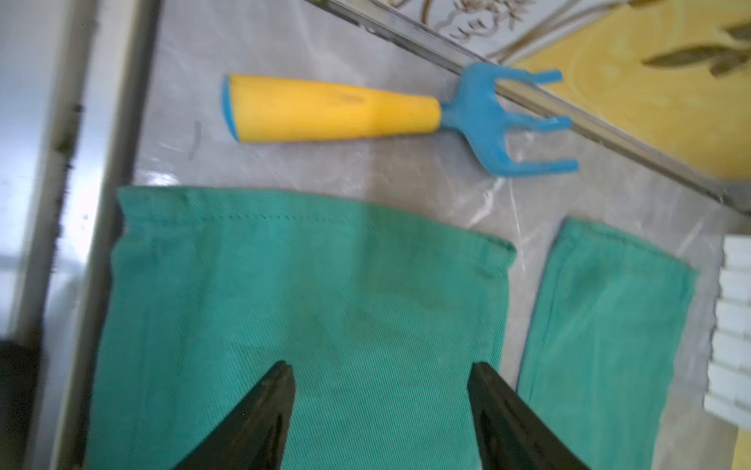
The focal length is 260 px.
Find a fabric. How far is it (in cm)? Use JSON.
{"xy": [358, 291], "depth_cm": 14.7}
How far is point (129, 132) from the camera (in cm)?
11.2
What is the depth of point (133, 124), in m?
0.112
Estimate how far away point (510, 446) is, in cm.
6.5
